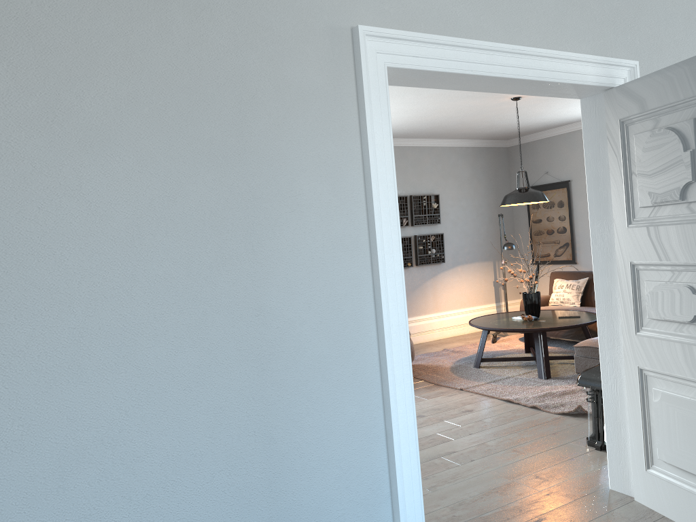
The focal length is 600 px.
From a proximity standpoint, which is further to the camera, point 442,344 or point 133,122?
point 442,344

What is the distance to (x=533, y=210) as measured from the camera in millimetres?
8683

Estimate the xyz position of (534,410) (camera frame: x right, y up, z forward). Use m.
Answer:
(1.45, -1.19, 4.69)

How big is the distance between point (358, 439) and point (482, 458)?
1904 mm

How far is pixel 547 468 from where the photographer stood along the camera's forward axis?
3.54 metres

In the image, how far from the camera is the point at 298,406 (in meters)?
2.05

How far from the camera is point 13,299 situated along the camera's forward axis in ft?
5.35

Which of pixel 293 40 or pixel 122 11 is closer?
pixel 122 11

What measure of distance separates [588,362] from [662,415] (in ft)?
7.49

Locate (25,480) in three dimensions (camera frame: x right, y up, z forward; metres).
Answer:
(-0.88, -0.61, 1.64)

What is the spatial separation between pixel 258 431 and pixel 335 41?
1.38 m

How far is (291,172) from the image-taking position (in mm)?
2063

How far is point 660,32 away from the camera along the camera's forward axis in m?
3.17

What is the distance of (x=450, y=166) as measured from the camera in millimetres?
8474

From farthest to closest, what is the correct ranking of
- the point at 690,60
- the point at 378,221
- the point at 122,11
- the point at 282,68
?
1. the point at 690,60
2. the point at 378,221
3. the point at 282,68
4. the point at 122,11

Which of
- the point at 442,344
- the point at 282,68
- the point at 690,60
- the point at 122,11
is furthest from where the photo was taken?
the point at 442,344

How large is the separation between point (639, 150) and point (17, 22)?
255 centimetres

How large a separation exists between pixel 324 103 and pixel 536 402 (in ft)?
11.8

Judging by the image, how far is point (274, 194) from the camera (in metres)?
2.03

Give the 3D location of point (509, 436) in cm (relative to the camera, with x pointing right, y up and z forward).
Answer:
(111, -124, 414)

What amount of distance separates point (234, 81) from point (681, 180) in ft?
6.28

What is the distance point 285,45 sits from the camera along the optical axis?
81.2 inches

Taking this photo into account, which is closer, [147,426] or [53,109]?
[53,109]
